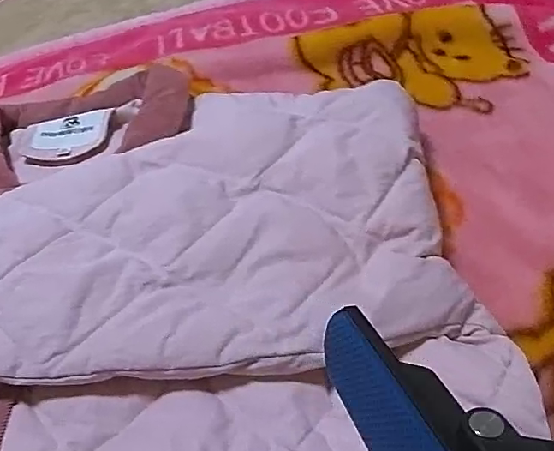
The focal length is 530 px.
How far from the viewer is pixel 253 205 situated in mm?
295

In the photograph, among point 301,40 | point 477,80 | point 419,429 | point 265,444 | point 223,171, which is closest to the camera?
point 419,429

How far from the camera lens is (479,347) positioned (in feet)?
0.776

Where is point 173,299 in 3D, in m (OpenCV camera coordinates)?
(-0.050, 0.037, 0.255)

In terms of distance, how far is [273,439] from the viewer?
0.223m

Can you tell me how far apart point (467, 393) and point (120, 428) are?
162 mm

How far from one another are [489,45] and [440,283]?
1.043 feet

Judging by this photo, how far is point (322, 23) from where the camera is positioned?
56.4cm

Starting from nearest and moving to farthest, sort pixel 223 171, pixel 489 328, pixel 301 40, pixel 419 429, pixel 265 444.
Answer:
pixel 419 429 → pixel 265 444 → pixel 489 328 → pixel 223 171 → pixel 301 40

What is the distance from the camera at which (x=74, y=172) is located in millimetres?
345

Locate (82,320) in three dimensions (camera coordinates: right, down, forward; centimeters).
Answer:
(-9.4, 4.9, 24.7)

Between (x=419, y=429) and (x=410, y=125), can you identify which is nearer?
(x=419, y=429)

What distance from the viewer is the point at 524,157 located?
358 millimetres

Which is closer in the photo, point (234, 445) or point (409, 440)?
point (409, 440)

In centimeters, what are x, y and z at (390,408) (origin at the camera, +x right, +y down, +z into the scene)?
(2.3, 3.5, 9.5)

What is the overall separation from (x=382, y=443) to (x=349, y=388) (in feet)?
0.064

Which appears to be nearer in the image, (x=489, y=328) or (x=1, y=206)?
(x=489, y=328)

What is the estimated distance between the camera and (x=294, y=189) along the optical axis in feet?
0.977

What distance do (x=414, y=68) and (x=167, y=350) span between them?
36.0cm

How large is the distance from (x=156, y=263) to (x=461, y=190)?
211 mm

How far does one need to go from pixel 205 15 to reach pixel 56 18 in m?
0.374

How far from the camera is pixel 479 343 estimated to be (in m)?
0.239

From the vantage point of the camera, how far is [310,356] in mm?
235
